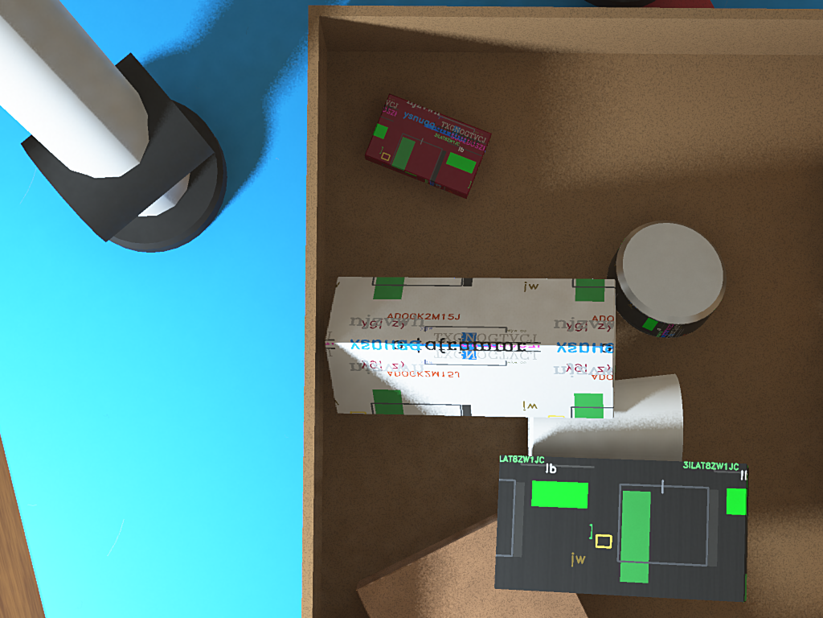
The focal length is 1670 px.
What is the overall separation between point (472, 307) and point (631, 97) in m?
0.232

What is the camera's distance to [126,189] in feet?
3.660

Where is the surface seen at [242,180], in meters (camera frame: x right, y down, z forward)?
(-0.131, -0.099, 1.297)

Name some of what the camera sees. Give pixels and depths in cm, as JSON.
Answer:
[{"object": "box", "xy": [427, 146], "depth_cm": 127.2}]

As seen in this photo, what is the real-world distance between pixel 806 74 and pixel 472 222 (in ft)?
0.932

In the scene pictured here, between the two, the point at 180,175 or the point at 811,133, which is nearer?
the point at 180,175

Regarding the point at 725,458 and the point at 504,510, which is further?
the point at 725,458

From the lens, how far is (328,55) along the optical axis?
1.300 metres

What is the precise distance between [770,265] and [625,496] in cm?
24.3

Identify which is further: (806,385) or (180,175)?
(806,385)

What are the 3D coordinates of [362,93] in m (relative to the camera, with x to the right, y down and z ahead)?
(-0.038, -0.167, 1.298)

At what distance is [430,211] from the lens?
1292mm

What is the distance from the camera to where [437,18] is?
3.895 feet

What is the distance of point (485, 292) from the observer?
1201mm

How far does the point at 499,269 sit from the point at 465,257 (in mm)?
28

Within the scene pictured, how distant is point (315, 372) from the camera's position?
1173mm

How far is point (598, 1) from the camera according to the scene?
50.60 inches

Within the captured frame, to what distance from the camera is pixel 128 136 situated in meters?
1.079
